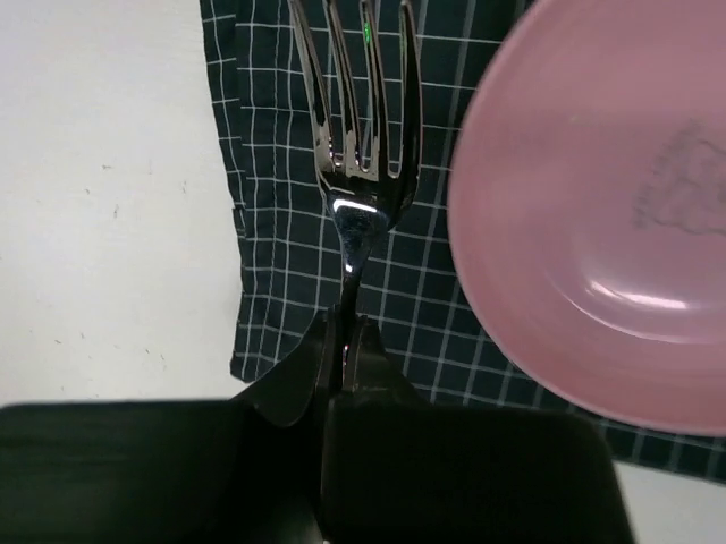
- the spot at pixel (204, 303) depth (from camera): 26.6 cm
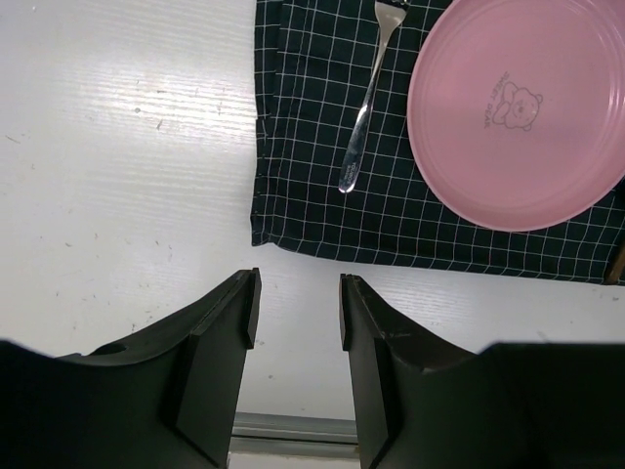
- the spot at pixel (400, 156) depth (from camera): 31.6 cm
